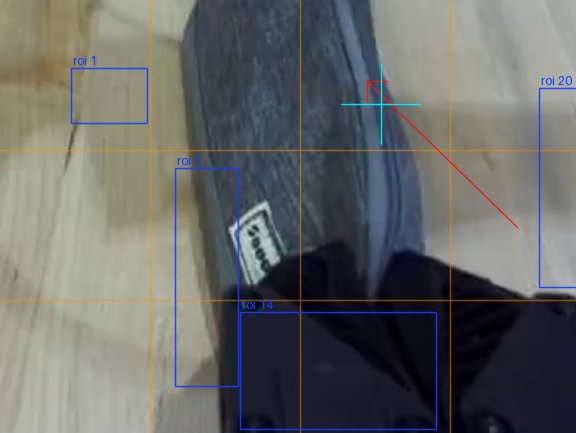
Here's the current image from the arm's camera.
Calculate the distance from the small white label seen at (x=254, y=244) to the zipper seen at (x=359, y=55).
7.3 cm

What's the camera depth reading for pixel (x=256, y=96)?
24.1 cm

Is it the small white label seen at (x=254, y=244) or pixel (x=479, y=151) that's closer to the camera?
The small white label seen at (x=254, y=244)

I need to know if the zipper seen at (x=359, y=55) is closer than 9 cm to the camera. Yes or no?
No

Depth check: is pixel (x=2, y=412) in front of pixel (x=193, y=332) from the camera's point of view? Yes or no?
Yes

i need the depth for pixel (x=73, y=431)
22.3 cm

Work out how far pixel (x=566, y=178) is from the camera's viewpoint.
35.5 cm

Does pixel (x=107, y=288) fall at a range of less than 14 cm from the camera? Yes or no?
No

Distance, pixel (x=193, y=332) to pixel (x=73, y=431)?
5.9 cm

